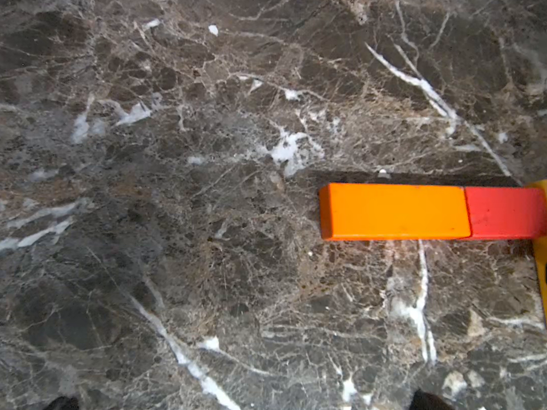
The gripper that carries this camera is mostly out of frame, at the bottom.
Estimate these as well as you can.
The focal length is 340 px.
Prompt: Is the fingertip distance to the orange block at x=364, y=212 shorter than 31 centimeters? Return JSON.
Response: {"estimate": true}

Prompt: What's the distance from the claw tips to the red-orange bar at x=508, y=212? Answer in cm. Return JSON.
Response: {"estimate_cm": 21}

